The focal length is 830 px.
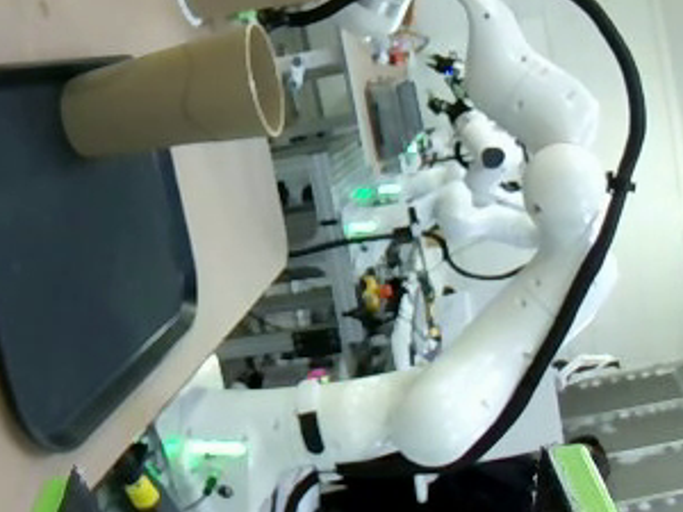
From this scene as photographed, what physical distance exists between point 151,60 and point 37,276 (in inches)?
7.05

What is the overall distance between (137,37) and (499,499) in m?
2.483

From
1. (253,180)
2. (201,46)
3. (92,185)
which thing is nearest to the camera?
(201,46)

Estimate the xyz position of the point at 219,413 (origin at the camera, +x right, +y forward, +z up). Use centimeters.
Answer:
(-15.8, 107.4, -20.8)

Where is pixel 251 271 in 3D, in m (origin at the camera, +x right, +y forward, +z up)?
(-0.111, 1.025, -0.020)

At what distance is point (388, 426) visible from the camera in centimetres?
103.1

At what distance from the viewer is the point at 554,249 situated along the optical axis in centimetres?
104.6

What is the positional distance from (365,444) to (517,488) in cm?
199.7

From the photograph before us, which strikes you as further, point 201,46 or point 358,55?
point 358,55

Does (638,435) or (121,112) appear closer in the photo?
(121,112)

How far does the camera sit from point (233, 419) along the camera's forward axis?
41.82 inches

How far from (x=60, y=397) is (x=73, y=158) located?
18.8 cm

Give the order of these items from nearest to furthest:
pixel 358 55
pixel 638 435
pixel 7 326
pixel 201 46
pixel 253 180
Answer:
pixel 7 326 → pixel 201 46 → pixel 253 180 → pixel 358 55 → pixel 638 435

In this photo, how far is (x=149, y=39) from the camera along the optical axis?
80.6 centimetres

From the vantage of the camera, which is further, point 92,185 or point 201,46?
point 92,185

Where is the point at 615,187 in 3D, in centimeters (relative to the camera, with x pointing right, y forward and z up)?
(35.9, 104.2, 8.4)

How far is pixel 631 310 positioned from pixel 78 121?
532.0 centimetres

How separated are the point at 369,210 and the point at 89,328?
2.139 meters

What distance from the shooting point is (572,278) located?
1.042 metres

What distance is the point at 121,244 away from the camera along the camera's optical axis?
2.236 ft

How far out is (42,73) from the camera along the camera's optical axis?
1.860ft

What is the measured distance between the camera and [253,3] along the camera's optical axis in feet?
2.987

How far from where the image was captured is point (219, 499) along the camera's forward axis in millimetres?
1076
